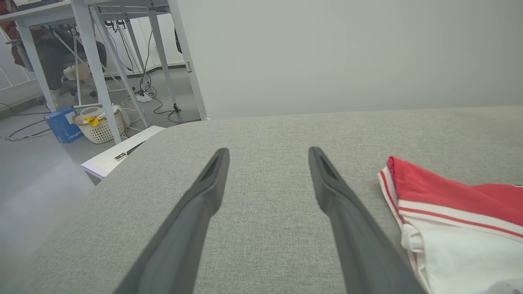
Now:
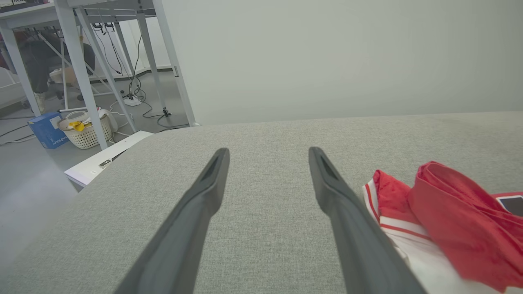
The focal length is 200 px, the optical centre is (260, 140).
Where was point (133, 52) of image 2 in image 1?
[144, 49]
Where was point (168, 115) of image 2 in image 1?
[178, 111]
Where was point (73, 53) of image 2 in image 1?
[89, 50]
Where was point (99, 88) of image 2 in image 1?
[111, 85]
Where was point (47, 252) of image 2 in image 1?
[75, 235]
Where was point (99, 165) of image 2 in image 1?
[115, 158]
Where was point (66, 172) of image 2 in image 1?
[83, 164]
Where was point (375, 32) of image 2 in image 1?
[388, 26]
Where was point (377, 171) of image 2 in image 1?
[391, 158]
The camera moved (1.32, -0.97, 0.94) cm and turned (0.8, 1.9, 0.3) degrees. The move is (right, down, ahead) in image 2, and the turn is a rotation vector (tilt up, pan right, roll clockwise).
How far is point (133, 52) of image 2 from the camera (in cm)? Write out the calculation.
Match in image 1: (144, 49)
Lens distortion: small
Corrected for the turn = (144, 49) rotated by (-0.8, -1.9, -0.3) degrees = (135, 51)
Disparity in x = 135 - 133 = 2 px, too small to triangulate
Depth ~ 219.8 cm
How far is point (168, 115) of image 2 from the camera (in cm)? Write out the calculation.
Match in image 1: (178, 111)
Lens distortion: small
Corrected for the turn = (178, 111) rotated by (-0.8, -1.9, -0.3) degrees = (170, 114)
Disparity in x = 170 - 168 = 2 px, too small to triangulate
Depth ~ 137.7 cm
